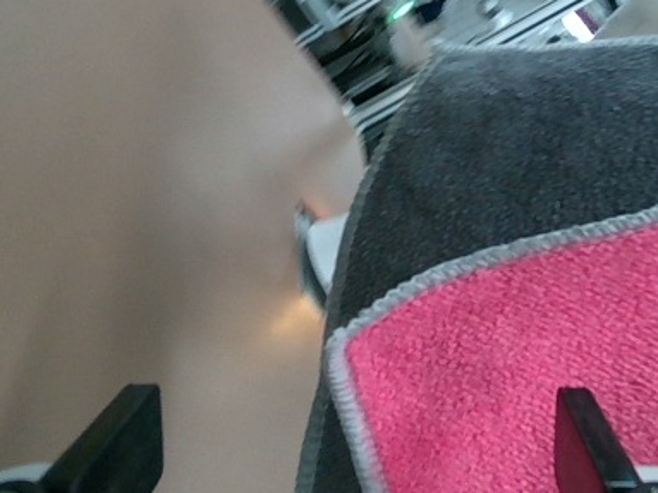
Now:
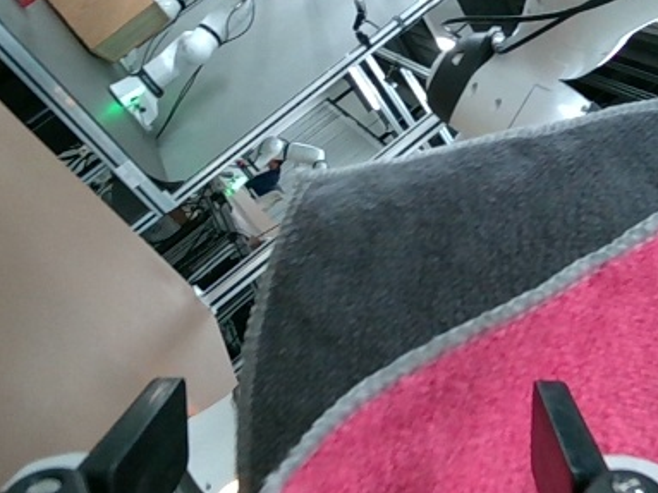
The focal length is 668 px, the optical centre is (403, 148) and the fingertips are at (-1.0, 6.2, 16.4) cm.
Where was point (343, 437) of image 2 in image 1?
[413, 310]
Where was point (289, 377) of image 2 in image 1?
[386, 237]
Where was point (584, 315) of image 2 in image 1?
out of view
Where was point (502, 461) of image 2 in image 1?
[564, 365]
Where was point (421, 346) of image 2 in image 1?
[506, 243]
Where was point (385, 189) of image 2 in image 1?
[511, 77]
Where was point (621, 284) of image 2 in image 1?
out of view
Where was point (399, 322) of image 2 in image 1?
[495, 210]
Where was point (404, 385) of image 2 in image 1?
[480, 277]
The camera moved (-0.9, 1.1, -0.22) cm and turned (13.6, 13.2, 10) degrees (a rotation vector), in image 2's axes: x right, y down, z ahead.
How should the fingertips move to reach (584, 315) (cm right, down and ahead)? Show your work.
Same point in image 1: out of view, so can't triangulate
Depth ≈ 19.4 cm
Right of the camera = (x − centre x) × depth ÷ focal length = (584 − 403) × 19.4 ÷ 668 = 5.3 cm
Down from the camera = (y − centre y) × depth ÷ focal length = (315 − 148) × 19.4 ÷ 668 = 4.8 cm
From the fingertips = (right, down, depth) − fingertips = (5.3, 4.8, 19.4) − (-1.0, 6.2, 16.4) = (6.3, -1.4, 3.0) cm
Would the fingertips close on that exact spot? no
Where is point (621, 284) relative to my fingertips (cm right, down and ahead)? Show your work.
Same point in image 1: out of view, so can't triangulate
Depth ≈ 19.7 cm
Right of the camera = (x − centre x) × depth ÷ focal length = (621 − 403) × 19.7 ÷ 668 = 6.4 cm
Down from the camera = (y − centre y) × depth ÷ focal length = (284 − 148) × 19.7 ÷ 668 = 4.0 cm
From the fingertips = (right, down, depth) − fingertips = (6.4, 4.0, 19.7) − (-1.0, 6.2, 16.4) = (7.4, -2.2, 3.3) cm
Would the fingertips close on that exact spot? no
